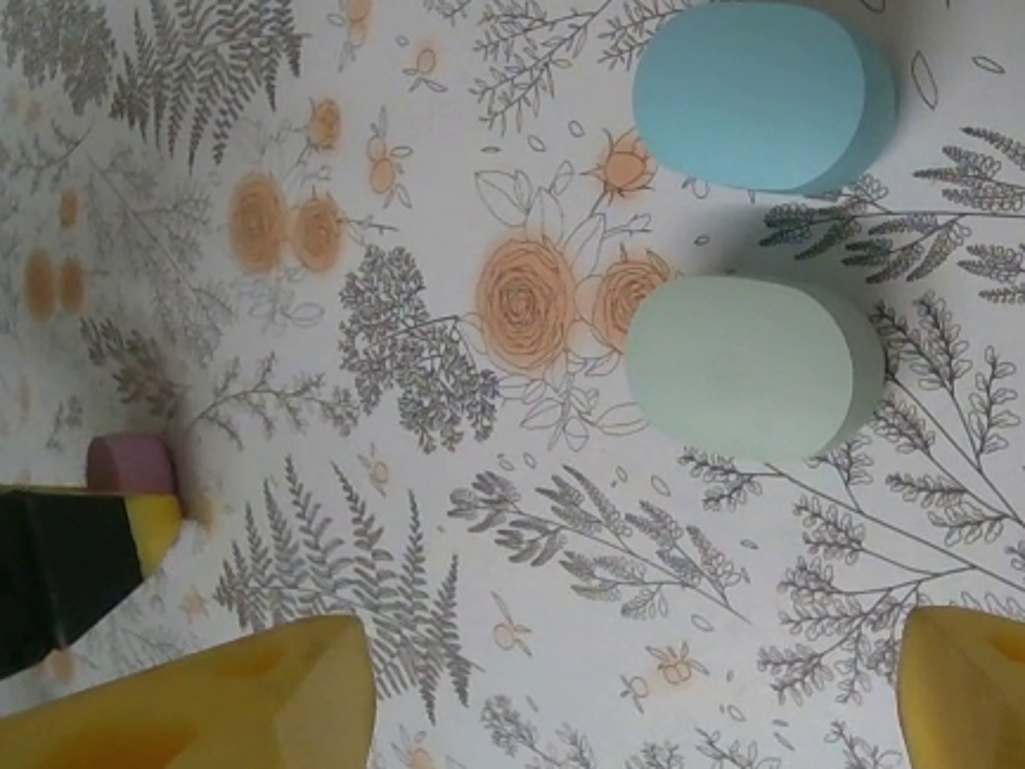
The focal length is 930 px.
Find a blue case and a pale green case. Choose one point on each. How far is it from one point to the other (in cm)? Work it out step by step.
Blue case: at (763, 95), depth: about 19.8 cm
Pale green case: at (753, 367), depth: about 20.2 cm
Offset in the image plane: about 5.8 cm
Depth offset = 20.2 - 19.8 = 0.4 cm
Straight-line distance = sqrt(offset in the image plane^2 + depth offset^2) = sqrt(5.8^2 + 0.4^2) = 5.8 cm
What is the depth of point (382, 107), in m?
0.31
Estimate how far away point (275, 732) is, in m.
0.07
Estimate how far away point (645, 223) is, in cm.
24.9
